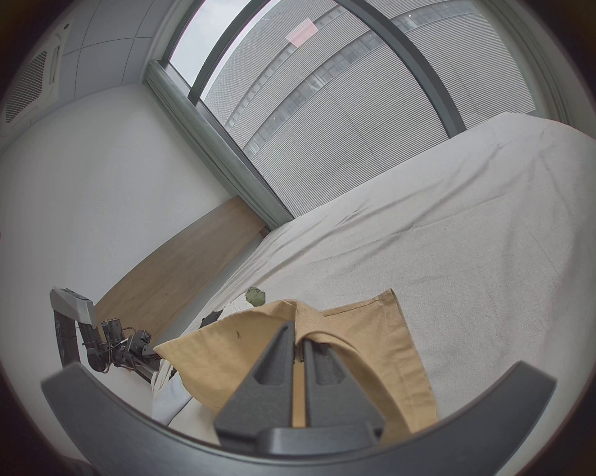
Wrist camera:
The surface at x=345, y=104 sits 80.5 cm from the camera.
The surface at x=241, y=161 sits 121.1 cm from the camera.
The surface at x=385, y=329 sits 18.5 cm from the camera.
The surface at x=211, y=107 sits 115.5 cm from the camera.
